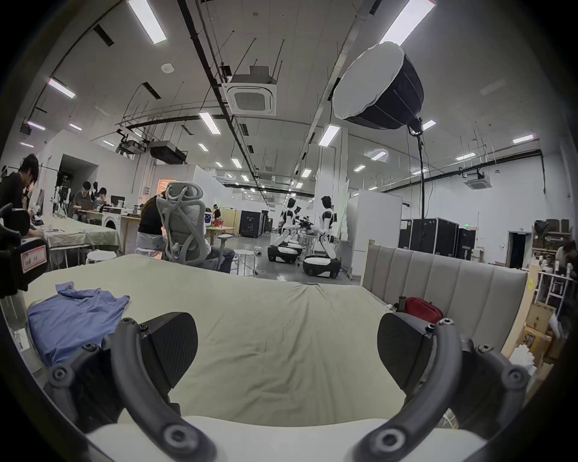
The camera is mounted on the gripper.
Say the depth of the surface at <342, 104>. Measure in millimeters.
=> Approximately 1085 mm.
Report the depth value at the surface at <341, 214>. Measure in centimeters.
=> Approximately 372.5 cm.
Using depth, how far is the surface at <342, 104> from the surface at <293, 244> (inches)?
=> Approximately 141.6 in.
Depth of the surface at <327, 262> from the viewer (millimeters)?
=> Approximately 3030 mm.
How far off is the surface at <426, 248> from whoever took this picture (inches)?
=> Approximately 123.5 in.
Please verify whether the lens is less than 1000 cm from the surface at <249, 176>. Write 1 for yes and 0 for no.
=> 1
